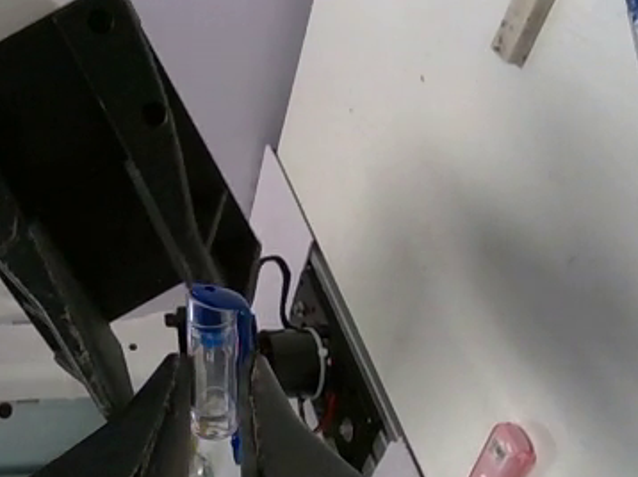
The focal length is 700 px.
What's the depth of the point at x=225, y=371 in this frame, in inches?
5.2
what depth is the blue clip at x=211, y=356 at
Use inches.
5.2
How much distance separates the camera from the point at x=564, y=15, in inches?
14.9
